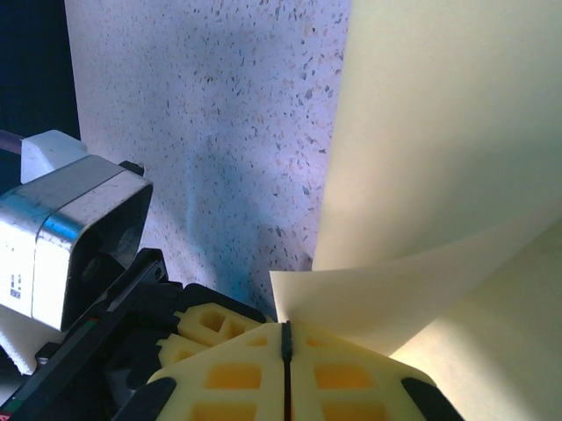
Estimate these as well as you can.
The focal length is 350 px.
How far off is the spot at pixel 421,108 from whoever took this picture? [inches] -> I'd say 3.6 inches.
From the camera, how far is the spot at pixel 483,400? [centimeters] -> The camera is 8.9 centimeters from the spot at pixel 483,400.
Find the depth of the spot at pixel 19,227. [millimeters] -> The camera is 86 millimeters from the spot at pixel 19,227.
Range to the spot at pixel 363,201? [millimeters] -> Maybe 111 millimeters.
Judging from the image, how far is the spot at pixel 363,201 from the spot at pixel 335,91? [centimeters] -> Just about 3.7 centimeters.
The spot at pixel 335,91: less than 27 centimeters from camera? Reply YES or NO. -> YES.
